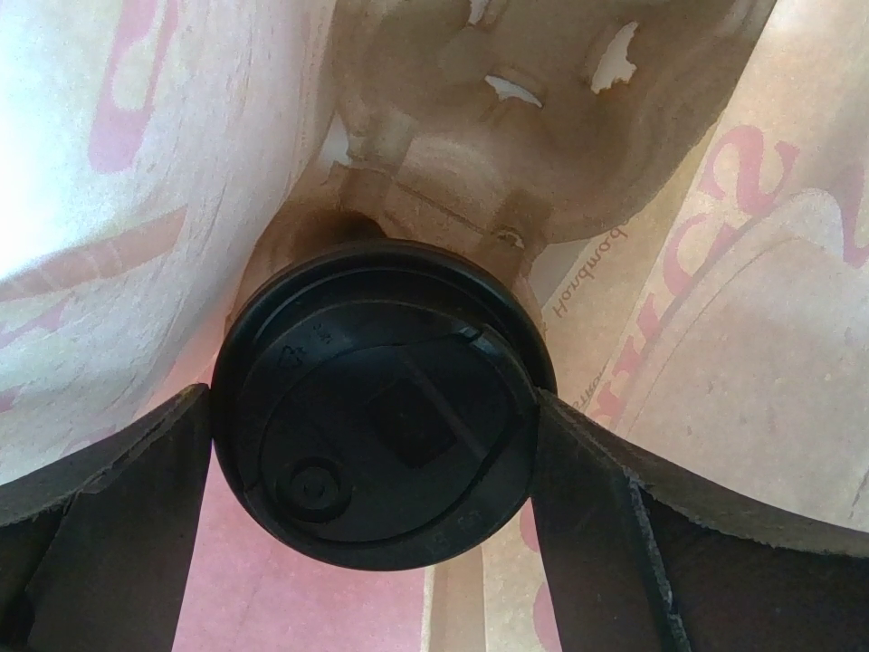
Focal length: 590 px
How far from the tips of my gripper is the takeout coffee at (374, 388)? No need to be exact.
about 2 centimetres

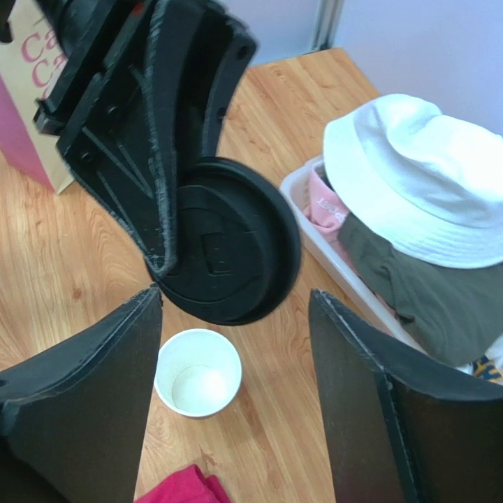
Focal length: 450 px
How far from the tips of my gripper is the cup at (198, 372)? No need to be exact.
about 37 centimetres

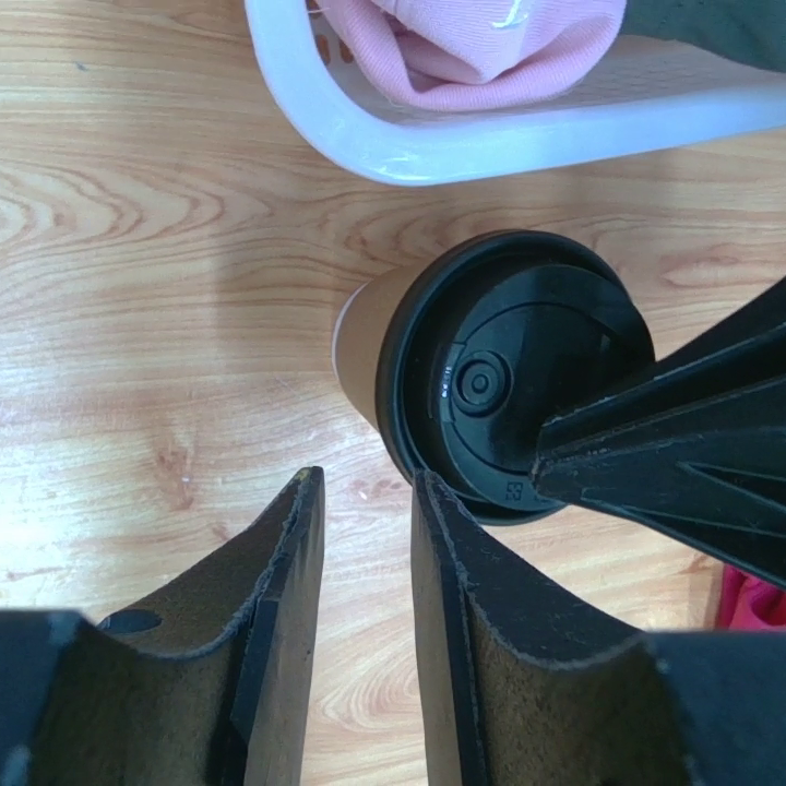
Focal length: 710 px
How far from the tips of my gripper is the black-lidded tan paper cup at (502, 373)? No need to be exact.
about 7 centimetres

